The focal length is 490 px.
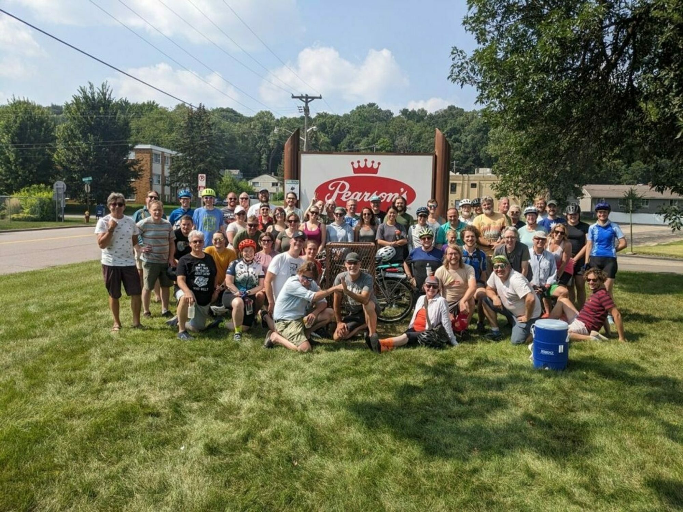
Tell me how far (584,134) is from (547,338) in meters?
7.41

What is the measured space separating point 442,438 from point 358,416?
2.28 feet

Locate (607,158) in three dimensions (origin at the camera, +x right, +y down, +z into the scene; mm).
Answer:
(6315, -2327, 11555)

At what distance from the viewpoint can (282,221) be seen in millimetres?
7082

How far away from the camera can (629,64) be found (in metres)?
9.16

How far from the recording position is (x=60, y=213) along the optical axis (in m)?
32.8

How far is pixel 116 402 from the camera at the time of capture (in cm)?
410

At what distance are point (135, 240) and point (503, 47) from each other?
342 inches

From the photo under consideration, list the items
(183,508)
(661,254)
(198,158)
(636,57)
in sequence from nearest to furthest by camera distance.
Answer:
(183,508), (636,57), (661,254), (198,158)

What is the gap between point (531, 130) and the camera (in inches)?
404

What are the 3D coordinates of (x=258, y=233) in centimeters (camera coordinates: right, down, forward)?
(-117, -31, 685)

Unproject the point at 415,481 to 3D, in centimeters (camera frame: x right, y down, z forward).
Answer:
(47, 143, 307)

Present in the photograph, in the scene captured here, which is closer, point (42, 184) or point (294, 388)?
point (294, 388)

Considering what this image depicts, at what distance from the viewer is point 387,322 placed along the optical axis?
22.9 feet

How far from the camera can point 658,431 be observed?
147 inches

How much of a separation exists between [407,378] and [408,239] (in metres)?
3.06

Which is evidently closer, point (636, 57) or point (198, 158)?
point (636, 57)

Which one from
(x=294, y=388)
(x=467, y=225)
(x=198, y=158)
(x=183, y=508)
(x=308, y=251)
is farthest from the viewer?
(x=198, y=158)

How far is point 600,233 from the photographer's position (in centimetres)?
727

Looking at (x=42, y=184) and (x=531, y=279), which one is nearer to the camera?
(x=531, y=279)

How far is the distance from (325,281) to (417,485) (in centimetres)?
389

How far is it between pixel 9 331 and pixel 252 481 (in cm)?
479

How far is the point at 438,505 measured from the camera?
2.85 meters
